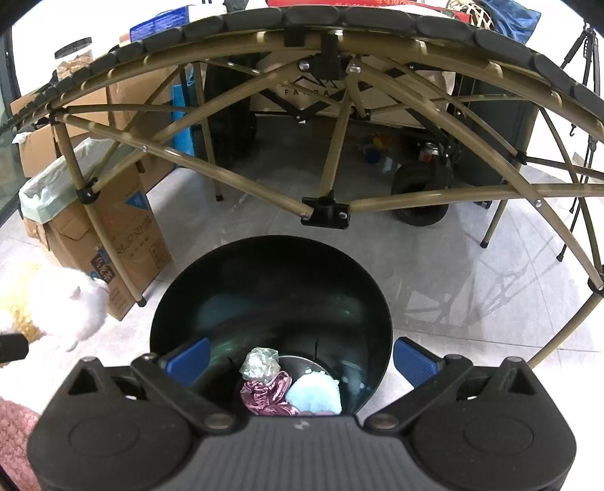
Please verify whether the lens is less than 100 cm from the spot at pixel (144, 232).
Yes
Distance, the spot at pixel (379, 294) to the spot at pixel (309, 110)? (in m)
0.592
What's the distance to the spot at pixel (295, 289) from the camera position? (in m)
0.342
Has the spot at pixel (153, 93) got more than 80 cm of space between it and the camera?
No
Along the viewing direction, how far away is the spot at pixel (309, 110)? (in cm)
63.9
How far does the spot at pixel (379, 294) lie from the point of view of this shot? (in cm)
24.3
